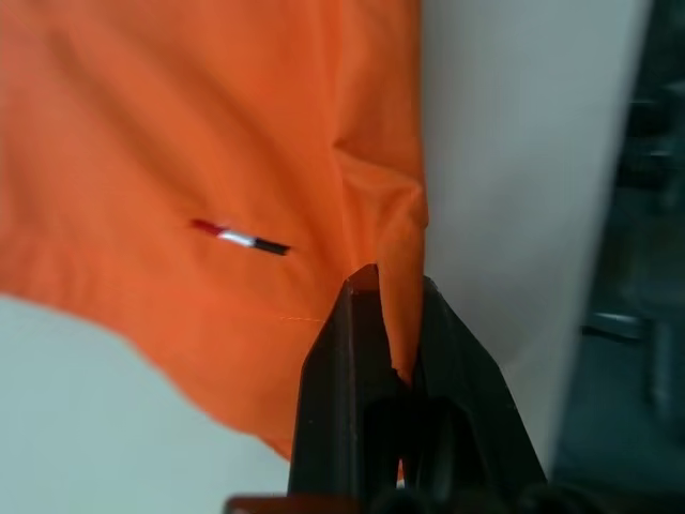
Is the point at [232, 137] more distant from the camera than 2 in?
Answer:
Yes
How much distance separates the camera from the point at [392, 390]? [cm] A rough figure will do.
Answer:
Maybe 6 cm.
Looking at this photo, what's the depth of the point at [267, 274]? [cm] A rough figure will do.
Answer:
That's 12 cm.
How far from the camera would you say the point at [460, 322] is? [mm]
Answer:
70 mm from the camera.
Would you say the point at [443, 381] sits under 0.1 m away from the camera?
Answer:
Yes
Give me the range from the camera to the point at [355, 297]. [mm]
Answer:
Close to 72 mm.
